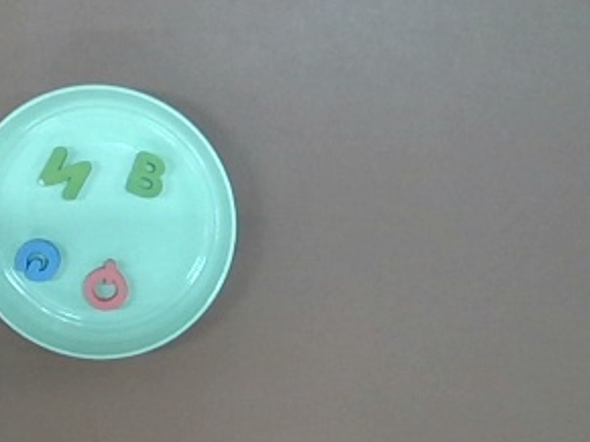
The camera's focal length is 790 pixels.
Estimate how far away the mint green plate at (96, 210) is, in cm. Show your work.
True size ≈ 19.7 cm
Edges: (97, 86), (97, 357)
Size in the image = 357 - 86 = 271 px
Distance from the camera = focal length × true size / size in the image = 790 × 19.7 / 271 = 57.4 cm
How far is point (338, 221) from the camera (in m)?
0.584
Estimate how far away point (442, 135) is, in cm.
56.9
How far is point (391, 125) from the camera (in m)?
0.569
